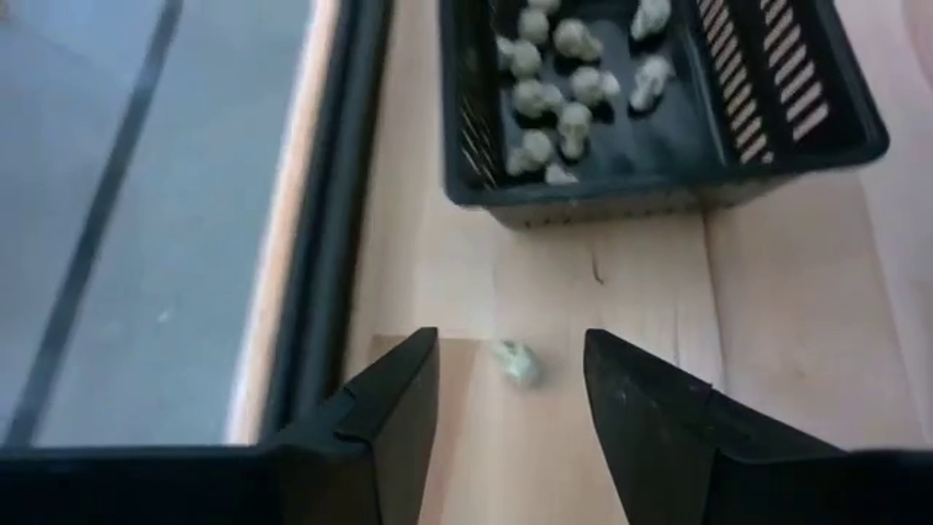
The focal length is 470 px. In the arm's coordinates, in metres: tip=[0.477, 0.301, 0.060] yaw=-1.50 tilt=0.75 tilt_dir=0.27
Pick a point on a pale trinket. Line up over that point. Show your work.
Pale trinket: pixel (513, 362)
Where the gripper would land: (531, 382)
Gap right in the picture ≈ -0.005 m
Gap up in the picture ≈ 0.006 m
Picture right, in the arm's axes = (cos(yaw), sin(yaw)) = (cos(-1.50), sin(-1.50)) = (0.071, -0.997)
Picture up, in the arm's axes = (-sin(yaw), cos(yaw)) = (0.997, 0.071)
Move = gap right × picture right + gap up × picture up = -0.005 × (0.071, -0.997) + 0.006 × (0.997, 0.071) = (0.006, 0.005) m
Goal = tip + move = (0.477, 0.301) + (0.006, 0.005) = (0.483, 0.306) m
Distance to move = √(0.006² + 0.005²) = 0.008 m
Already lined up (within 0.02 m)? 0.008 < 0.02, so yes
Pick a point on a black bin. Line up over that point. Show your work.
Black bin: pixel (817, 139)
Where the gripper would land: (531, 382)
Gap right in the picture ≈ 0.087 m
Gap up in the picture ≈ 0.060 m
Picture right, in the arm's axes = (cos(yaw), sin(yaw)) = (cos(-1.50), sin(-1.50)) = (0.071, -0.997)
Picture up, in the arm's axes = (-sin(yaw), cos(yaw)) = (0.997, 0.071)
Move = gap right × picture right + gap up × picture up = 0.087 × (0.071, -0.997) + 0.060 × (0.997, 0.071) = (0.066, -0.082) m
Goal = tip + move = (0.477, 0.301) + (0.066, -0.082) = (0.543, 0.219) m
Distance to move = √(0.066² + (-0.082)²) = 0.105 m
Already lined up (within 0.02 m)? 0.105 ≥ 0.02, so no
